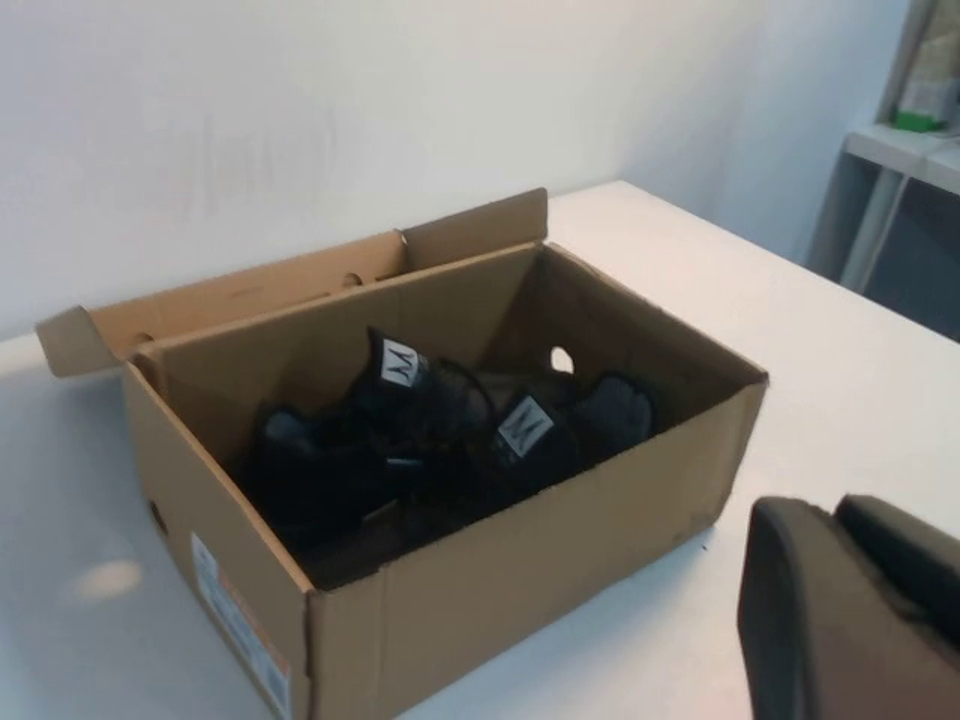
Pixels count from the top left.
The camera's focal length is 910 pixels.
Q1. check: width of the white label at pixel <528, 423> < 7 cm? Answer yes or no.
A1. yes

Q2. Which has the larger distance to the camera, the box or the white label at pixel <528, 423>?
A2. the box

